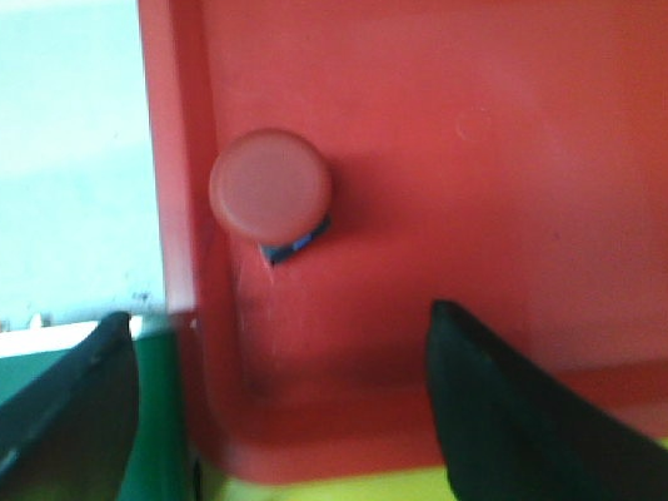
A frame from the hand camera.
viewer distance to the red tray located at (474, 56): 28 cm
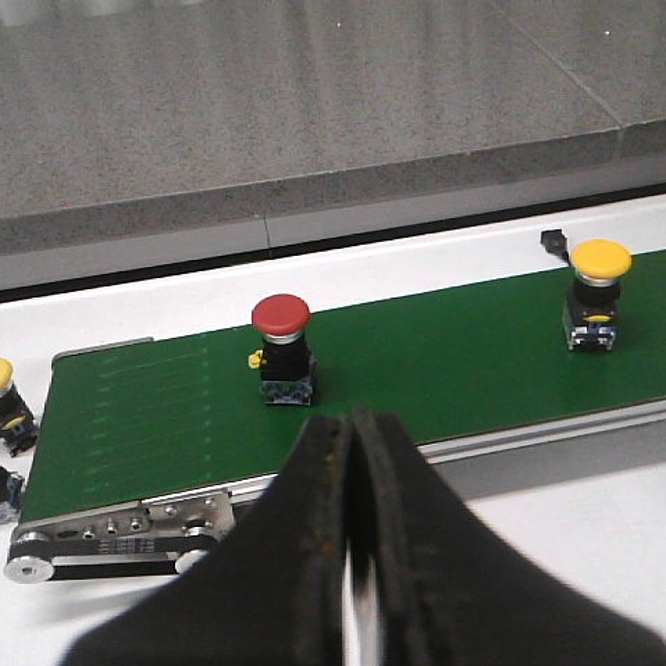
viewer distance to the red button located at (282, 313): 43 cm
